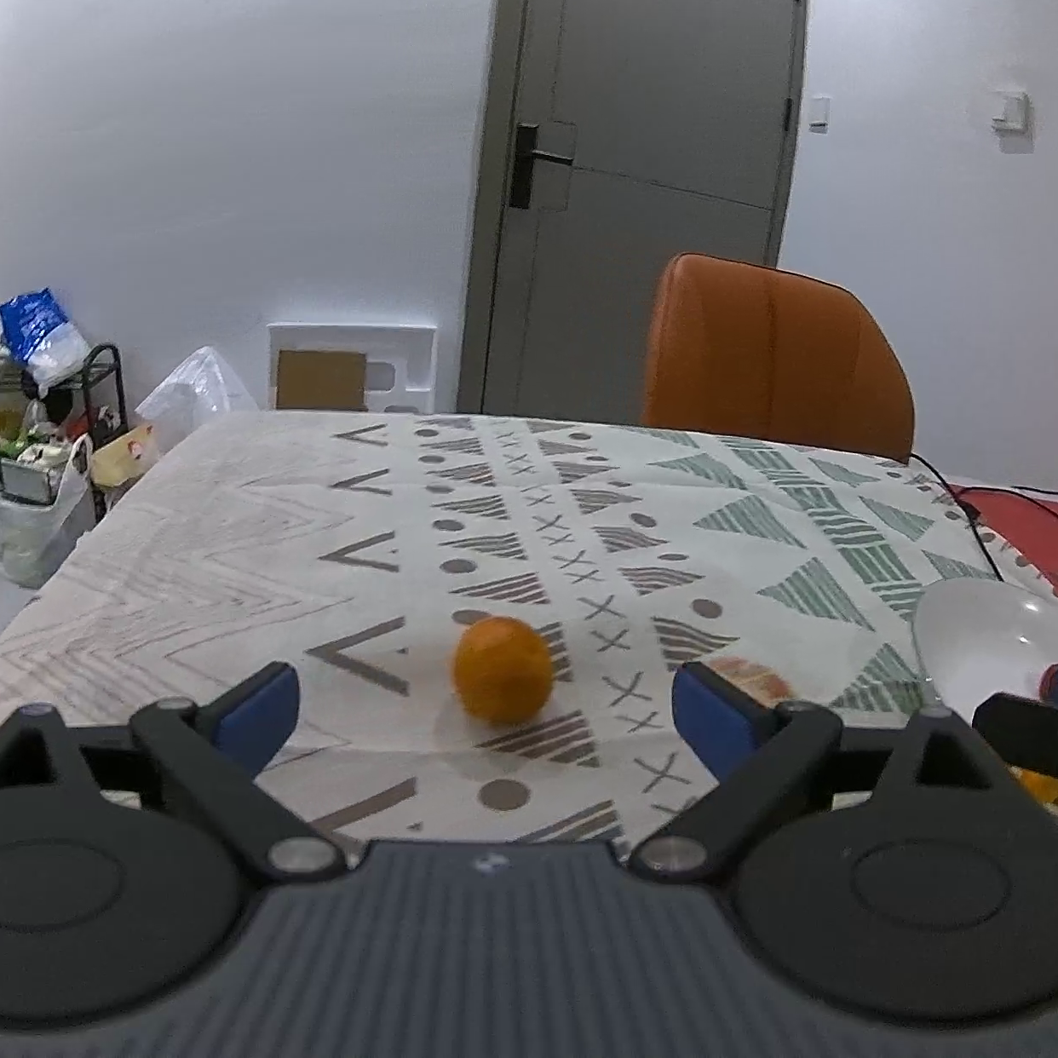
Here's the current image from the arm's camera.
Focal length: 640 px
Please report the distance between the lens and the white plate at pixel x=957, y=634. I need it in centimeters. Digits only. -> 28.1
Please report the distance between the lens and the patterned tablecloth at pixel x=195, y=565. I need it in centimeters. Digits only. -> 30.8
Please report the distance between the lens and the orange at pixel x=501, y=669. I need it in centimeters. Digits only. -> 23.0
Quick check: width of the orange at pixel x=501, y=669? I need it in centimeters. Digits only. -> 3.9
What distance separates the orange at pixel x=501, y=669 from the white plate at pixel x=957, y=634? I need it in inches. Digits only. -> 10.4
